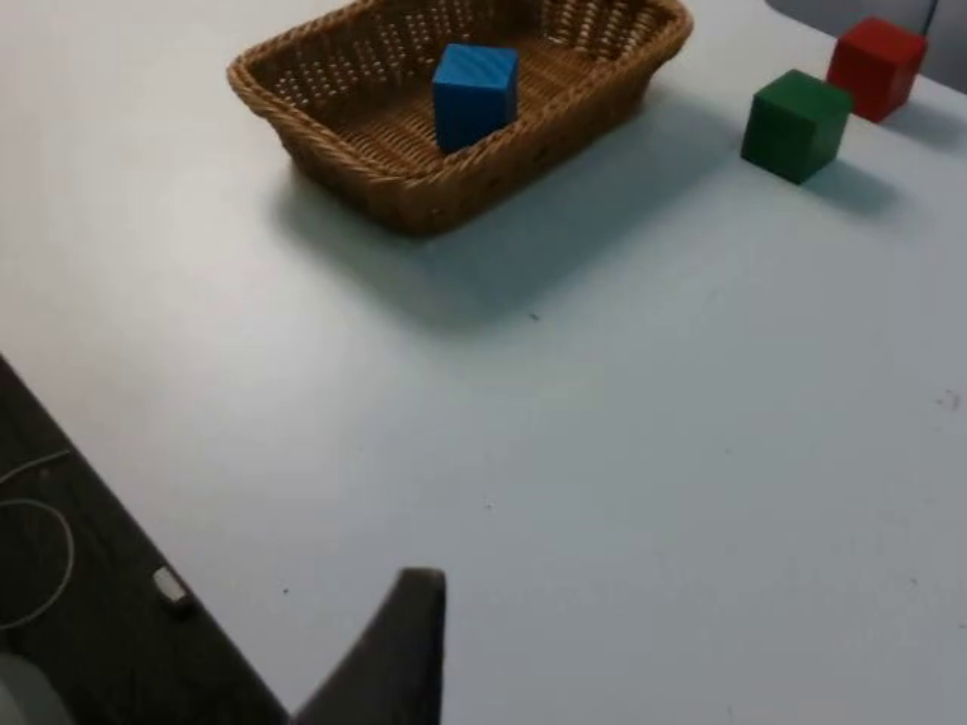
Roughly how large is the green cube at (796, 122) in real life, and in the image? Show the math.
True size ≈ 6.9 cm
Opposite edges: (779, 174), (812, 77)
Size in the image = sqrt((812 - 779)^2 + (174 - 77)^2) = 102 px
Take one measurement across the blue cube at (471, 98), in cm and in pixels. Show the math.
True size ≈ 5.4 cm
Opposite edges: (434, 98), (515, 98)
Size in the image = 515 - 434 = 81 px
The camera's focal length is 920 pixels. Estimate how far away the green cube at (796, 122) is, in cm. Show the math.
Distance = focal length * true size / size in the image = 920 * 6.9 / 102 = 62.2 cm
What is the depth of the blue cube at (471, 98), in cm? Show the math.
Distance = focal length * true size / size in the image = 920 * 5.4 / 81 = 61.3 cm
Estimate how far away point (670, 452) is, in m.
0.485
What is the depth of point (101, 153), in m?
0.657
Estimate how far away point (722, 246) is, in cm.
59.8
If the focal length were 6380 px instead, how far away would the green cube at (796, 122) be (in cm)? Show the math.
Distance = focal length * true size / size in the image = 6380 * 6.9 / 102 = 431.6 cm
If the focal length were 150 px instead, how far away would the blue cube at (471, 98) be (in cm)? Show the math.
Distance = focal length * true size / size in the image = 150 * 5.4 / 81 = 10.0 cm
